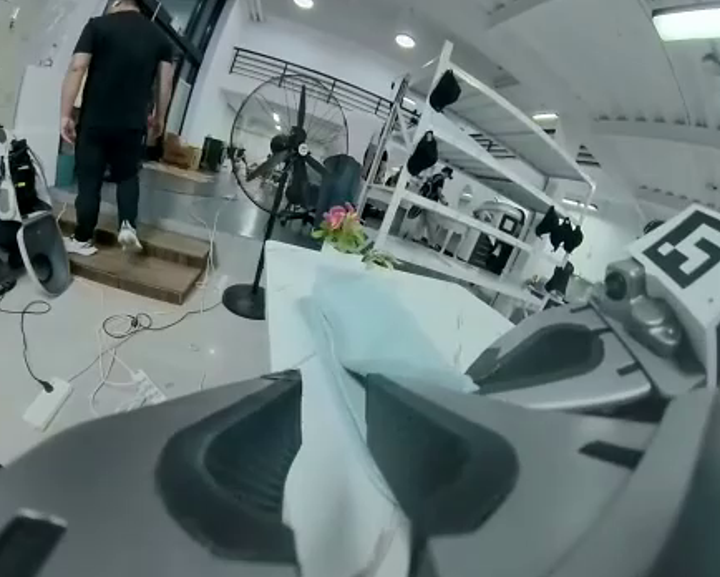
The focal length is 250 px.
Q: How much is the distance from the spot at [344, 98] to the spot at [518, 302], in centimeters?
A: 652.9 cm
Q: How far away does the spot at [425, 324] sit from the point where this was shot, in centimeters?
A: 48.7 cm
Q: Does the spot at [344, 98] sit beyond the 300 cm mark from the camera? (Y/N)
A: Y
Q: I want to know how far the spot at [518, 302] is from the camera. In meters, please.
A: 2.710 m
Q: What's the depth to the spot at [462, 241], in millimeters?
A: 4878 mm
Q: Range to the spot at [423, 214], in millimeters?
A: 5069 mm
